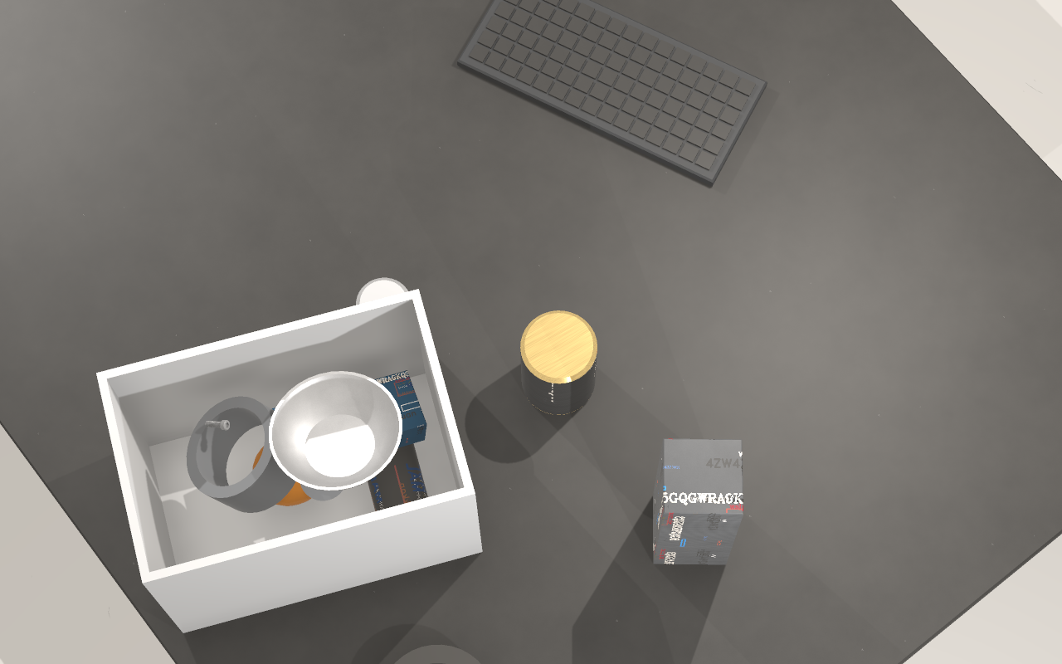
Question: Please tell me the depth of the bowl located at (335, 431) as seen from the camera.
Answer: 1.96 meters

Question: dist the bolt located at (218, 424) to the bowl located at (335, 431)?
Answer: 0.11 meters

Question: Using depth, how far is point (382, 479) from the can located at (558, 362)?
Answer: 0.20 meters

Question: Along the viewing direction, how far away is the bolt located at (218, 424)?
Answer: 1.96 meters

